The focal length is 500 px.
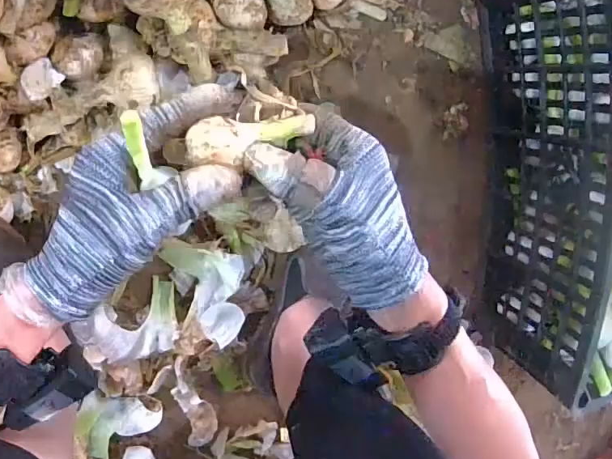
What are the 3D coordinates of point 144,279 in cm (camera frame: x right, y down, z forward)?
(-16.7, 5.3, 49.6)

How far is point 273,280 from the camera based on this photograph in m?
0.539

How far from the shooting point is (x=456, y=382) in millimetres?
320

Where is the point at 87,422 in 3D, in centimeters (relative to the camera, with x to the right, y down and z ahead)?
(-21.1, 20.1, 44.6)

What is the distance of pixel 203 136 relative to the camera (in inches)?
10.21

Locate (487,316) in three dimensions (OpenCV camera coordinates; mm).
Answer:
(247, 108, 621)

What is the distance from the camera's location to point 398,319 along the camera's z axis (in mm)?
314

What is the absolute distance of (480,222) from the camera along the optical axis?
1.986 ft

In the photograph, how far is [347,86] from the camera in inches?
20.46

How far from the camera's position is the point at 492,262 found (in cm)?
60.8

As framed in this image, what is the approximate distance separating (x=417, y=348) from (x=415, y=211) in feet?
1.024

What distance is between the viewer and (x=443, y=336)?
12.22 inches

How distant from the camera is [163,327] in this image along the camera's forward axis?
1.625ft
